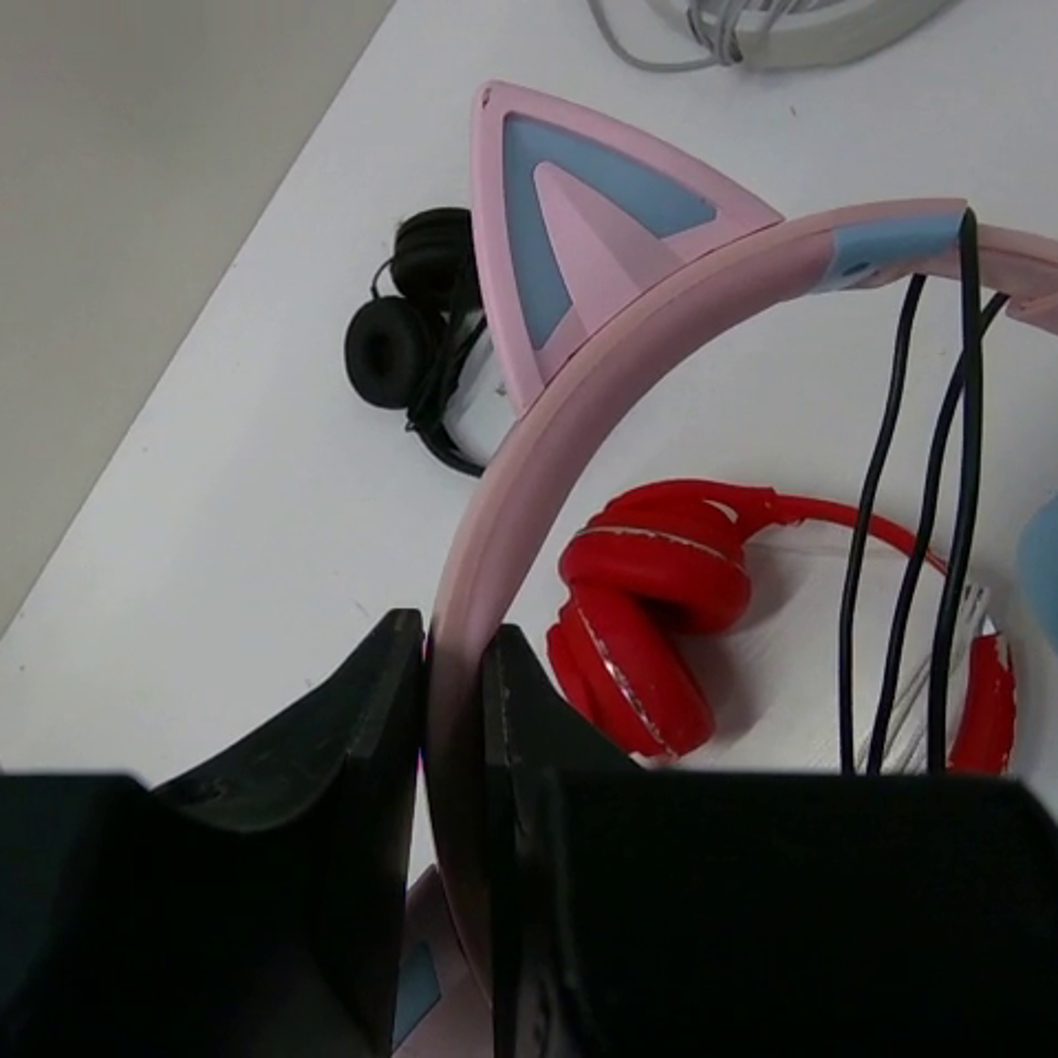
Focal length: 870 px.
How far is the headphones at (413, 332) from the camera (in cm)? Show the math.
True size ≈ 12.5 cm
Edge pixels: (412, 430), (416, 214)
Apparent size = sqrt((416 - 412)^2 + (430 - 214)^2) = 216 px
Depth = focal length * true size / apparent size = 870 * 12.5 / 216 = 50.3 cm
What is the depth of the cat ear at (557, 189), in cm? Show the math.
True size ≈ 4.1 cm
Edge pixels: (482, 88), (636, 296)
Apparent size = sqrt((636 - 482)^2 + (296 - 88)^2) = 259 px
Depth = focal length * true size / apparent size = 870 * 4.1 / 259 = 13.8 cm
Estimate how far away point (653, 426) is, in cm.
46.5
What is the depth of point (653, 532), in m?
0.373
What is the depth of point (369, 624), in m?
0.550
